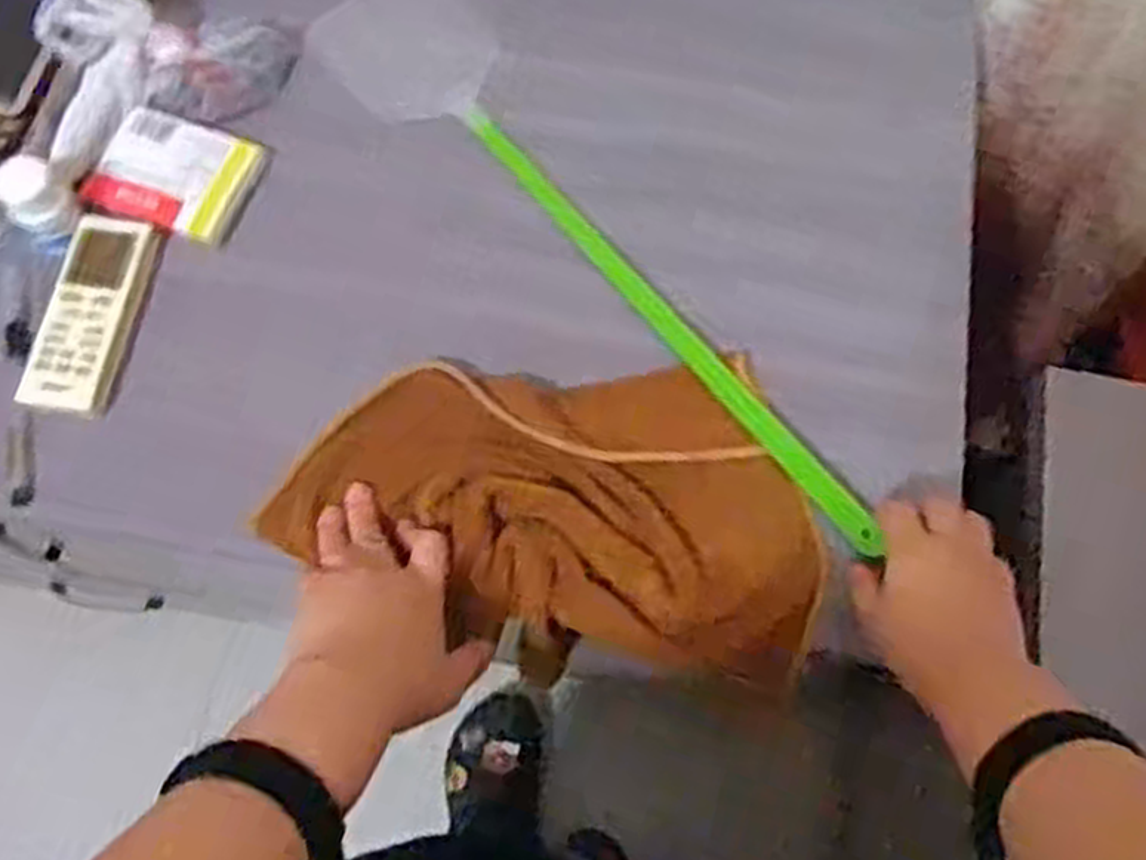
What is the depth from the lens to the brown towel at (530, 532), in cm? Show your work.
Edge pixels: (252, 518), (823, 536)
Actual size across the view ≈ 32.3 cm
Size in the image = √((823 − 252)² + (536 − 518)²) = 571 px
Focal length ≈ 1160 px
Depth = focal length × actual size / size in the image = 1160 × 32.3 / 571 = 65.6 cm
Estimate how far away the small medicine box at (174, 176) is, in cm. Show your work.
Edge pixels: (101, 153), (250, 199)
Actual size across the view ≈ 9.8 cm
Size in the image = √((250 − 101)² + (199 − 153)²) = 156 px
Depth = focal length × actual size / size in the image = 1160 × 9.8 / 156 = 72.9 cm
